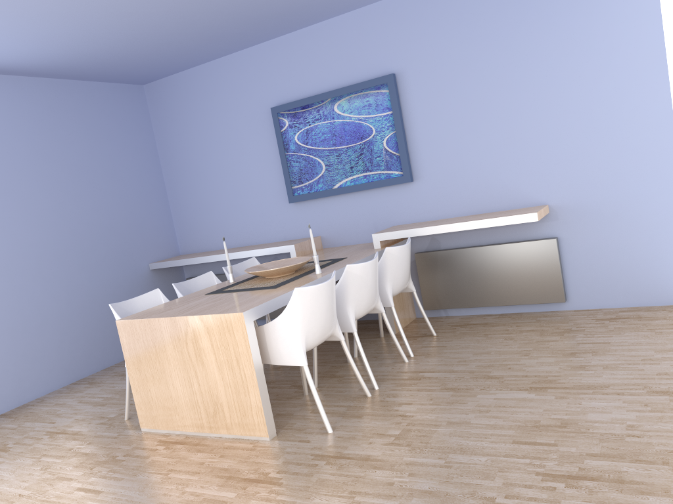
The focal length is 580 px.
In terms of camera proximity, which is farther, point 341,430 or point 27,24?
point 27,24

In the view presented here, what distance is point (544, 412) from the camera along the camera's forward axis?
9.42 feet

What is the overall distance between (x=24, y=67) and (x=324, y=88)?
2491 millimetres

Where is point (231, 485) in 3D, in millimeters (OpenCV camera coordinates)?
(-493, 1092, 2725)

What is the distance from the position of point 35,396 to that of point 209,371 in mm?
2448

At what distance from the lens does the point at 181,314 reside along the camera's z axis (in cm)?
336

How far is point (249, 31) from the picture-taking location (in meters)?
4.97

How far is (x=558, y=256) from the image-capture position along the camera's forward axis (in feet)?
14.5

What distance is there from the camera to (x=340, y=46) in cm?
503

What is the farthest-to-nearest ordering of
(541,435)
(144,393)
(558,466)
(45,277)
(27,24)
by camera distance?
(45,277) > (27,24) > (144,393) > (541,435) > (558,466)

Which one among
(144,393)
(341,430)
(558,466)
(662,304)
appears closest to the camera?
(558,466)

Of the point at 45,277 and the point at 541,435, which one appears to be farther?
the point at 45,277

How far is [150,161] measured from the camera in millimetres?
6181

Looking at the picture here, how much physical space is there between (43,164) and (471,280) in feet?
12.6

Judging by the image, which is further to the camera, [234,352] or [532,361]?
[532,361]

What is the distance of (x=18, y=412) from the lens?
14.9ft

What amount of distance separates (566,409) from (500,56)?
9.02ft

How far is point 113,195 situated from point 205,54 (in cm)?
164

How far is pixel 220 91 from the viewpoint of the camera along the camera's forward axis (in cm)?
574

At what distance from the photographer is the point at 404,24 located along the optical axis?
473 centimetres

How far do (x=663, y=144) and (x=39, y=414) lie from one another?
4.92 m

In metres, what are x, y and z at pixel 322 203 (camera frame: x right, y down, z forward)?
(-0.13, -0.46, 5.42)

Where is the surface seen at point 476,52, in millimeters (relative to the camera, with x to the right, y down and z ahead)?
(1078, -1545, 4500)
